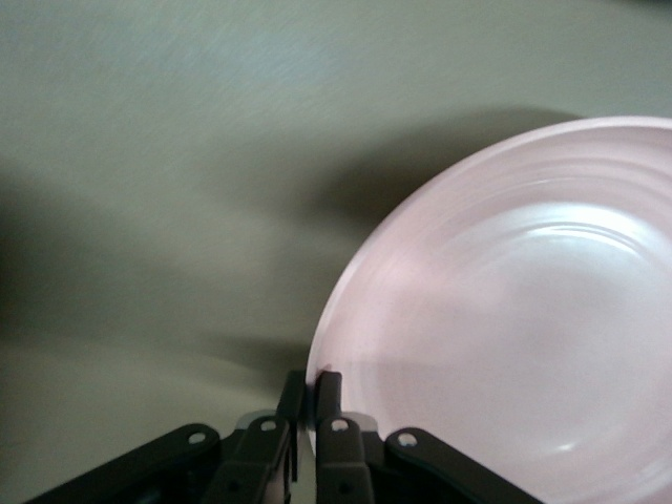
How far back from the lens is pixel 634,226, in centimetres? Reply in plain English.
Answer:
It's 15.7 cm away.
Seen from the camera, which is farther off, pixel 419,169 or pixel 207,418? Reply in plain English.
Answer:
Pixel 207,418, I'd say.
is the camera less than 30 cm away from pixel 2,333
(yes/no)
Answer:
Yes
